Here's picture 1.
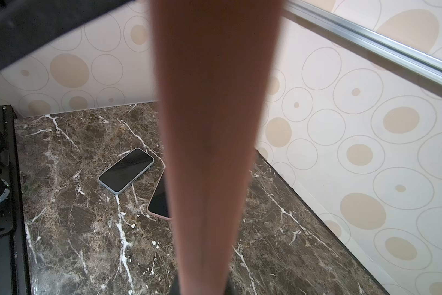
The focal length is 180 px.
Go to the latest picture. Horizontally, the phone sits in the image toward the left.
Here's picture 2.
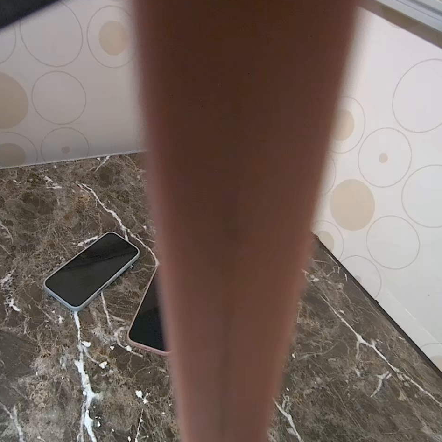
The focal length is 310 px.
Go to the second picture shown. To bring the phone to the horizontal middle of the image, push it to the right.
